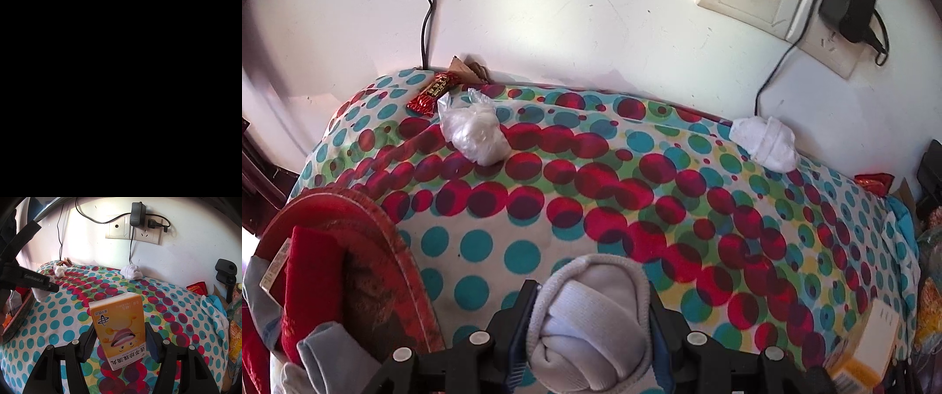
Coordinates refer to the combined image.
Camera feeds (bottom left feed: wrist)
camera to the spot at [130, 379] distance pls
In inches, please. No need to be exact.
4 in or so.
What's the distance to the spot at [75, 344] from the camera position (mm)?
Roughly 67 mm.
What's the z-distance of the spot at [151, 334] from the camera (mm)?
90 mm or so.
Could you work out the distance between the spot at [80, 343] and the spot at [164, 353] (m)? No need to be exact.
Best guess: 0.07 m.
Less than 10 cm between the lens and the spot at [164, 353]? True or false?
True
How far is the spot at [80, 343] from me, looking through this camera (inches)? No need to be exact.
Its depth is about 3 in.
